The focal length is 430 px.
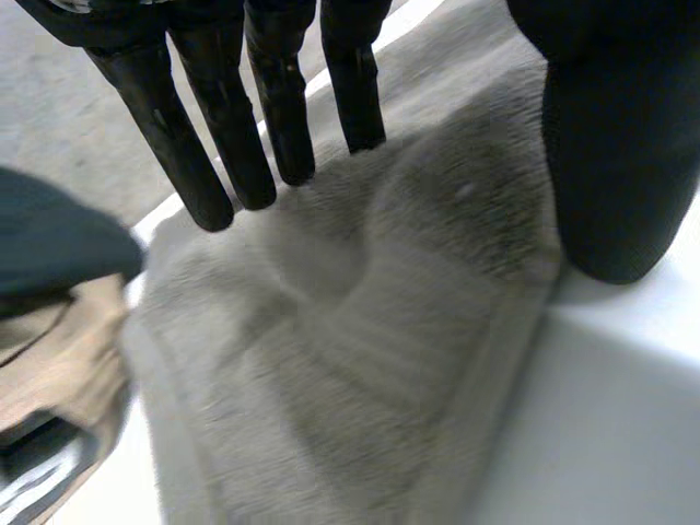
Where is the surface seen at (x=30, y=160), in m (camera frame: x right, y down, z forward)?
(-0.387, -0.128, 0.513)

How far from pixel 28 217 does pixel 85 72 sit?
11.87 inches

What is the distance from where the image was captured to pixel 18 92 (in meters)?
0.49

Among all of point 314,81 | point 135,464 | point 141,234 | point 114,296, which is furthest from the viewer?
point 314,81

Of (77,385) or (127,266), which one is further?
(127,266)

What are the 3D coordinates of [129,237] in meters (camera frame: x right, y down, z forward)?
(-0.182, -0.023, 0.352)

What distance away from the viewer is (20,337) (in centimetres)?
24.6

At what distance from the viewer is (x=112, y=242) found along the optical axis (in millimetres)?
334

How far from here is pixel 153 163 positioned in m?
0.58

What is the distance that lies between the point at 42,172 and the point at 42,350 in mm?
402

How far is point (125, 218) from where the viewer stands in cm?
57.7

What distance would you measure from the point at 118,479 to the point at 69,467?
27 millimetres

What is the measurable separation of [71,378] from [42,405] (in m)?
0.01

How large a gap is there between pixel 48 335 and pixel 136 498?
0.497 ft

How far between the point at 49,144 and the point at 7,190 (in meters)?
0.24

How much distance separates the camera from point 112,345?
201 mm

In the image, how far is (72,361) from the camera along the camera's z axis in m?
0.19

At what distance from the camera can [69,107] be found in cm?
52.1

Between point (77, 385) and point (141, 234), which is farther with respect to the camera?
point (141, 234)

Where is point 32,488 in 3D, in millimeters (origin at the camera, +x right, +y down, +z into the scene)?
(-122, 85, 163)

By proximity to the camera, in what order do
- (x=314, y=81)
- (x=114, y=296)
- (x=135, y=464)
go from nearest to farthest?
(x=135, y=464)
(x=114, y=296)
(x=314, y=81)

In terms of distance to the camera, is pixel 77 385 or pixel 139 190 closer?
pixel 77 385

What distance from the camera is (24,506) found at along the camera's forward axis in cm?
16.0
